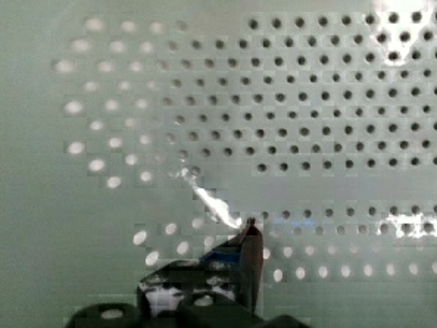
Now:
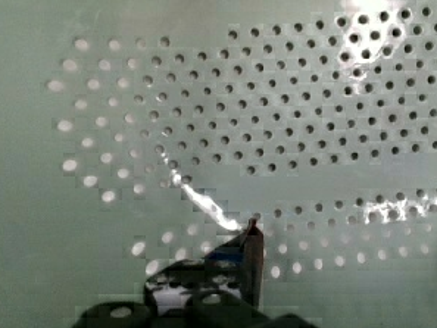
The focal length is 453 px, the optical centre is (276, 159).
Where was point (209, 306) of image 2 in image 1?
on the gripper
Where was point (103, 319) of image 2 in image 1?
on the gripper
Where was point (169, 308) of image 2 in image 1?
on the gripper
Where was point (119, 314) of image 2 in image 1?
on the gripper
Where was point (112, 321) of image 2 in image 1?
on the gripper
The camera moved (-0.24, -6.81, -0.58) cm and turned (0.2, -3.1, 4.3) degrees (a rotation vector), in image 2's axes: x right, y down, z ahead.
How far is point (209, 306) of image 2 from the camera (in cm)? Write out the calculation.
Match in image 1: it moves with the camera, so can't triangulate
Estimated depth ≈ 10.0 cm
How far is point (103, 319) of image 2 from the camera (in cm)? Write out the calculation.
Match in image 1: it moves with the camera, so can't triangulate
Estimated depth ≈ 9.5 cm
